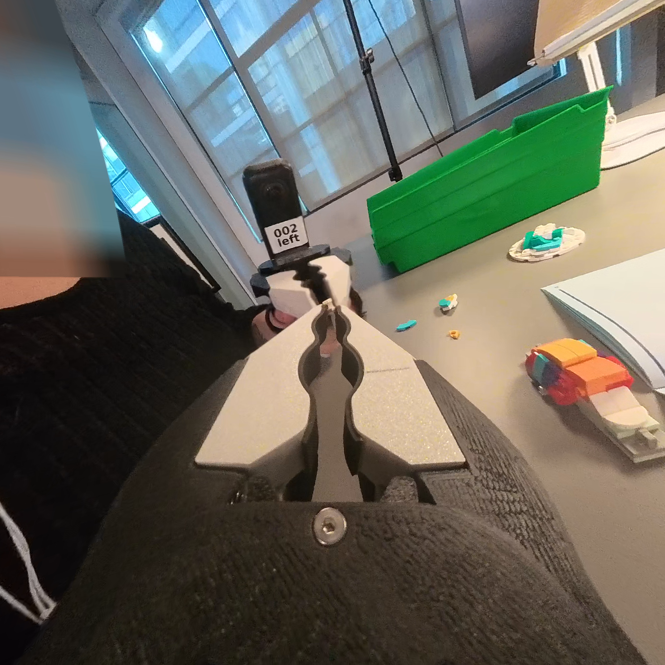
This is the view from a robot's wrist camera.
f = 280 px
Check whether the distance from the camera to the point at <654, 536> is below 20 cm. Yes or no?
Yes.
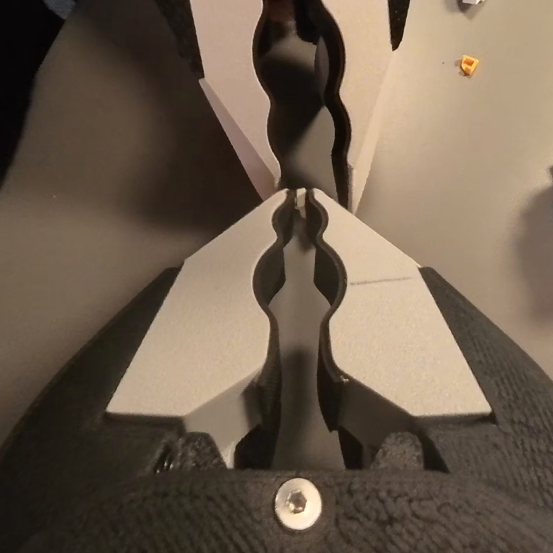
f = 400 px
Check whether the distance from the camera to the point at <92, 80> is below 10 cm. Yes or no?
No.
